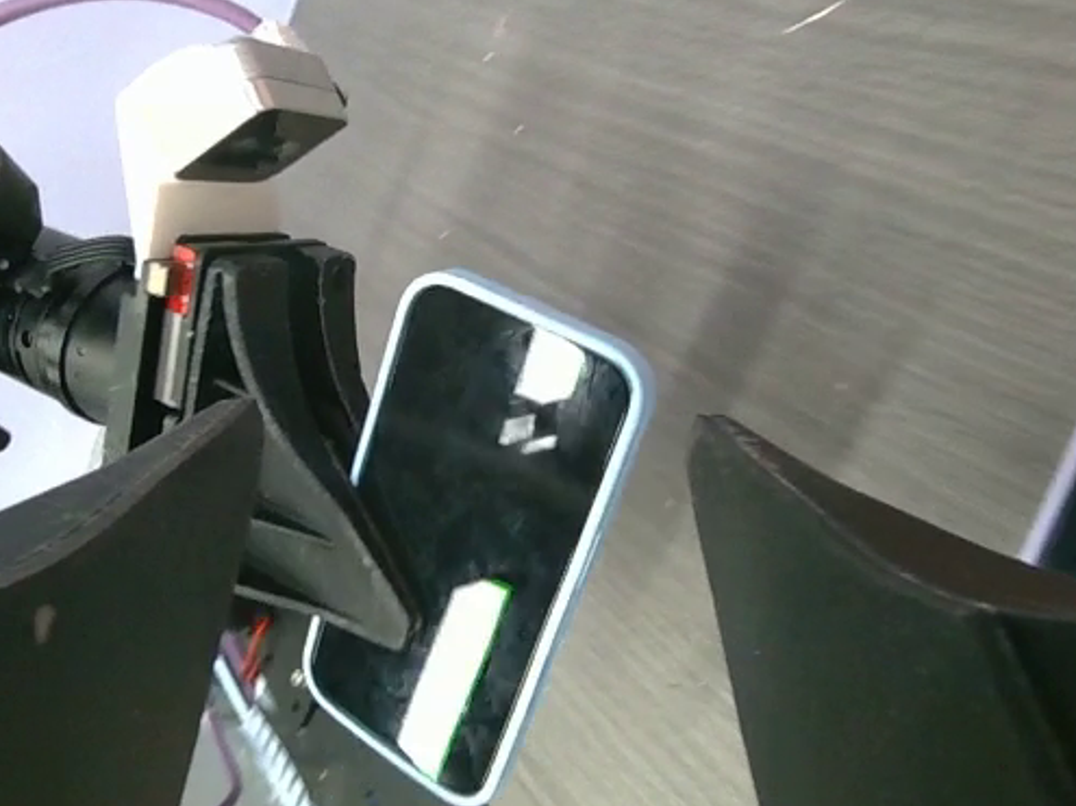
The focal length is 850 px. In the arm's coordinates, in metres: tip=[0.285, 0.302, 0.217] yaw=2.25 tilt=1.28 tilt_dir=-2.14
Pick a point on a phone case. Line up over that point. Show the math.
Phone case: at (620, 353)
Where the gripper would land: (903, 496)
Offset right in the image ≈ -0.014 m
Offset up in the image ≈ 0.028 m
Image right, in the arm's axes = (cos(yaw), sin(yaw)) = (cos(2.25), sin(2.25)) = (-0.628, 0.778)
Image up, in the arm's axes = (-sin(yaw), cos(yaw)) = (-0.778, -0.628)
Move = offset right × image right + offset up × image up = -0.014 × (-0.628, 0.778) + 0.028 × (-0.778, -0.628) = (-0.013, -0.028) m
New position = tip + move = (0.285, 0.302) + (-0.013, -0.028) = (0.272, 0.274) m
Length of the move = √((-0.013)² + (-0.028)²) = 0.031 m
Lined up already (within 0.02 m)? 0.031 ≥ 0.02, so no
